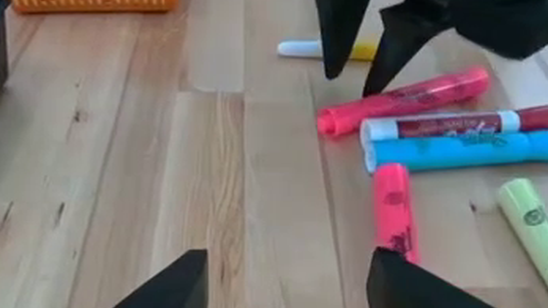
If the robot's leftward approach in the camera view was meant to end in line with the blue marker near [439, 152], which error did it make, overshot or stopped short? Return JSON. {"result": "overshot"}
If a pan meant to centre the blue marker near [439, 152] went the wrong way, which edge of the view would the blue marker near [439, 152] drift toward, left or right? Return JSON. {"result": "right"}
